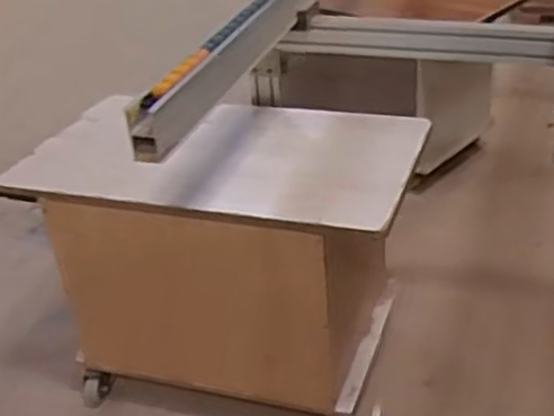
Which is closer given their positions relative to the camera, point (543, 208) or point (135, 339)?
point (135, 339)

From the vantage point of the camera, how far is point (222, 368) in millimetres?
1630

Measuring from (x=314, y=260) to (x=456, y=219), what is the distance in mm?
1089

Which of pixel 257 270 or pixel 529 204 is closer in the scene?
pixel 257 270

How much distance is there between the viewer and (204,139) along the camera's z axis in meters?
1.70

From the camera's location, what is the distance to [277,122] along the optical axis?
1.80 m

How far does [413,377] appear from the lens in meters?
1.79

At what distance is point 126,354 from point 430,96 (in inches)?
55.96

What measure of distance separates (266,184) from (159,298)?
13.84 inches

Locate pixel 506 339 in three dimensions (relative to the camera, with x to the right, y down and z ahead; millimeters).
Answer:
(565, 325, 1859)

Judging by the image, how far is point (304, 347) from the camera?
1544mm

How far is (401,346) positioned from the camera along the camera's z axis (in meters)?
1.86

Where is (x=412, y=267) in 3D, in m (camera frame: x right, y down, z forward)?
(0.386, 0.170, 2.158)

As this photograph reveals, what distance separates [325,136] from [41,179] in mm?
639

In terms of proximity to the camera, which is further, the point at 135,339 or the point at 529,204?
the point at 529,204

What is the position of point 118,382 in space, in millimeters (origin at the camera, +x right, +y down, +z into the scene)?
(-372, 411, 1819)

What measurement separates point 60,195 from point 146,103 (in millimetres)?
511

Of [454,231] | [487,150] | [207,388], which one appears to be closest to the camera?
[207,388]

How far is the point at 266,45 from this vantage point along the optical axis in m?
1.52

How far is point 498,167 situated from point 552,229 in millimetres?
338

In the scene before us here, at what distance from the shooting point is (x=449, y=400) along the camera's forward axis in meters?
1.72

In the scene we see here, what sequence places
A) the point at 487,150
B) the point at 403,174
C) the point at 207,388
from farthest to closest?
the point at 487,150, the point at 207,388, the point at 403,174

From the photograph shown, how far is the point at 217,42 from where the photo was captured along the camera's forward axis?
1.35 metres
